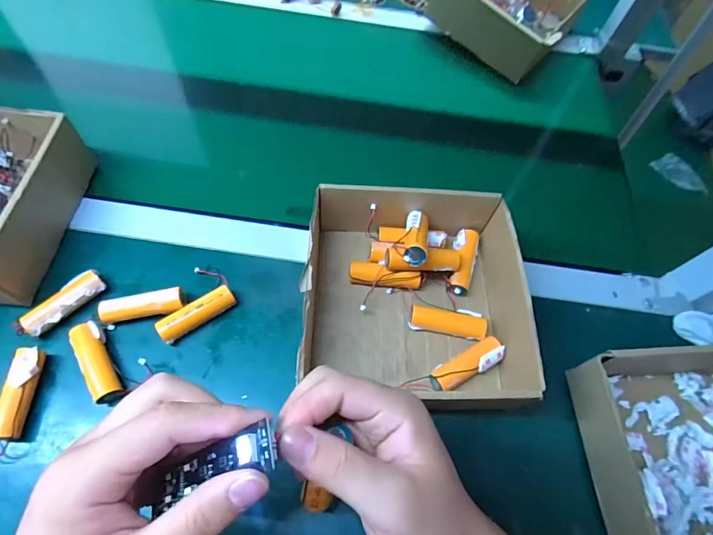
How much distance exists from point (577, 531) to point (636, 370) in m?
0.156

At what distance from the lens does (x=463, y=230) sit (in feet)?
1.419

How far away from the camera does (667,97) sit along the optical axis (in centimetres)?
177.0

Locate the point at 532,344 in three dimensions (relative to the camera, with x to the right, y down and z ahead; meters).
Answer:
(0.145, 0.064, 0.332)

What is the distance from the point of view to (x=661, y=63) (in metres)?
0.670

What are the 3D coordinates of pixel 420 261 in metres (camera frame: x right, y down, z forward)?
(0.058, -0.006, 0.364)

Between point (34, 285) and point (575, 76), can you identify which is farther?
point (575, 76)

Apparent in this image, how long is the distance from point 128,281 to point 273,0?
0.521m

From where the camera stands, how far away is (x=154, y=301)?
0.368 metres

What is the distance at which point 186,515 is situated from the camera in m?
0.174

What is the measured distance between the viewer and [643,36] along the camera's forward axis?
2.266ft

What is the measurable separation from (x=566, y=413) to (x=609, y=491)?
0.221 ft

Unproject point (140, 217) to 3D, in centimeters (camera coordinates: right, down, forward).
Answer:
(-23.9, -5.5, 44.7)

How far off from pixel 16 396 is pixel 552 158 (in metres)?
0.948

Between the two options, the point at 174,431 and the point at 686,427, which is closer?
the point at 174,431

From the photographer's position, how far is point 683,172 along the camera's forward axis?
169.7 centimetres

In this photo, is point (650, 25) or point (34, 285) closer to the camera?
point (34, 285)

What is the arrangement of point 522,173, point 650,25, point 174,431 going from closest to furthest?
1. point 174,431
2. point 650,25
3. point 522,173

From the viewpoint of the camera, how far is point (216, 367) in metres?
0.365

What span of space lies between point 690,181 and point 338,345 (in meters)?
1.974

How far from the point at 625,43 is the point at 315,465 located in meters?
0.759

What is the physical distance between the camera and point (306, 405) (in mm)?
213

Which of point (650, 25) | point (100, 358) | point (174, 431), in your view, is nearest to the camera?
point (174, 431)
